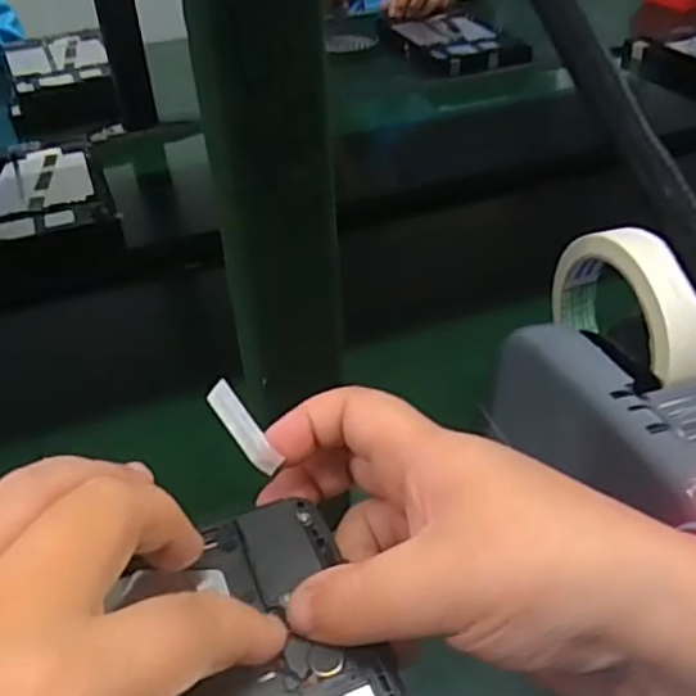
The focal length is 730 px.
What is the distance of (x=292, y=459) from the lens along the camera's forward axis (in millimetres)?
235

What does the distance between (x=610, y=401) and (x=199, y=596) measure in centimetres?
19.9

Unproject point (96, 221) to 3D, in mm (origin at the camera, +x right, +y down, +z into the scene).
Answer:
(-243, -122, 703)

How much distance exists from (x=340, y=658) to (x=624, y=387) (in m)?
0.184

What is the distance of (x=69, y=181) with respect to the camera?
0.774 metres

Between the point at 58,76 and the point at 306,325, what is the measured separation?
816 mm

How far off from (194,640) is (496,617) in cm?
7.1

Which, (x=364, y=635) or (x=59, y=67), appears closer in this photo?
(x=364, y=635)

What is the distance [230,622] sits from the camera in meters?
0.179

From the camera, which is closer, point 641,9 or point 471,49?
point 471,49

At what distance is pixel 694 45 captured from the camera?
108.4cm

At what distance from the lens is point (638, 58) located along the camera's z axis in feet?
3.628

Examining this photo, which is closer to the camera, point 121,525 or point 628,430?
point 121,525

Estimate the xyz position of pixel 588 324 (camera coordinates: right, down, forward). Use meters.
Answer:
(0.136, -0.013, 0.411)

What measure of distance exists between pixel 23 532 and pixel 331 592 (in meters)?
0.079

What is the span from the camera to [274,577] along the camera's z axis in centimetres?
21.5

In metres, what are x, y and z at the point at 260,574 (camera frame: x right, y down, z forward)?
(-0.026, 0.067, 0.216)

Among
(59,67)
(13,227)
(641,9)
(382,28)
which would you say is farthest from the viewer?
(641,9)

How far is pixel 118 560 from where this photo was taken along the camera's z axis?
0.574 feet

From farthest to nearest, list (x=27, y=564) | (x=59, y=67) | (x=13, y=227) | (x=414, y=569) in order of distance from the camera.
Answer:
(x=59, y=67)
(x=13, y=227)
(x=414, y=569)
(x=27, y=564)

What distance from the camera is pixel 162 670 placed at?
0.508ft

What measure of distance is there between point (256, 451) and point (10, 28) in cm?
118.5

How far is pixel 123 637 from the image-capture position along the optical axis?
153 millimetres
